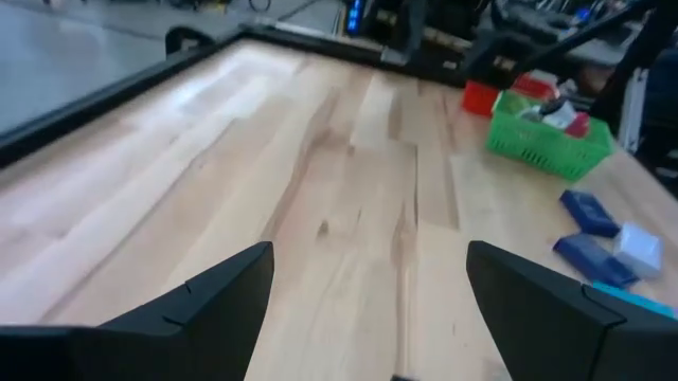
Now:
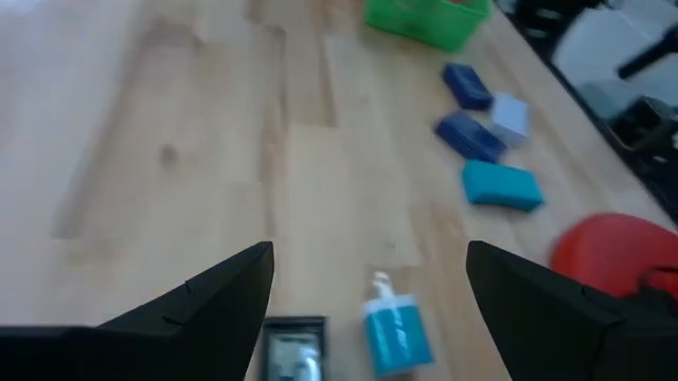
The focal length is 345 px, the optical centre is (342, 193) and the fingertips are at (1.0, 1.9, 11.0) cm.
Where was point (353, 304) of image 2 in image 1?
out of view
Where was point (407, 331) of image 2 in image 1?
out of view
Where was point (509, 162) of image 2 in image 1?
[639, 292]
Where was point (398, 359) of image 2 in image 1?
out of view
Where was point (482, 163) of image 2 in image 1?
[607, 287]
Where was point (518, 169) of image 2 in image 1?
[652, 300]
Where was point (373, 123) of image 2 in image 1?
[493, 232]
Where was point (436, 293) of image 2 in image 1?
out of view
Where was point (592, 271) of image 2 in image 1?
out of view
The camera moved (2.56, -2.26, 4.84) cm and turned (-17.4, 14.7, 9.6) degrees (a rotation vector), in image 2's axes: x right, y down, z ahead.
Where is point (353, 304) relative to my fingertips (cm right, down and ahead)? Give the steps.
Match in image 1: out of view, so can't triangulate
Depth ~ 19.6 cm
Right of the camera = (x - centre x) * depth / focal length = (353 - 342) * 19.6 / 345 = 0.6 cm
Down from the camera = (y - centre y) * depth / focal length = (304 - 193) * 19.6 / 345 = 6.3 cm
From the fingertips = (right, down, depth) - fingertips = (0.6, 6.3, 19.6) - (1.0, 1.9, 11.0) = (-0.4, 4.4, 8.6) cm
Between the fingers? no
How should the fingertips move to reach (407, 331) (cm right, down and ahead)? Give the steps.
Match in image 1: out of view, so can't triangulate
Depth ~ 16.9 cm
Right of the camera = (x - centre x) * depth / focal length = (407 - 342) * 16.9 / 345 = 3.2 cm
Down from the camera = (y - centre y) * depth / focal length = (331 - 193) * 16.9 / 345 = 6.8 cm
From the fingertips = (right, down, depth) - fingertips = (3.2, 6.8, 16.9) - (1.0, 1.9, 11.0) = (2.2, 4.9, 5.9) cm
Between the fingers? no
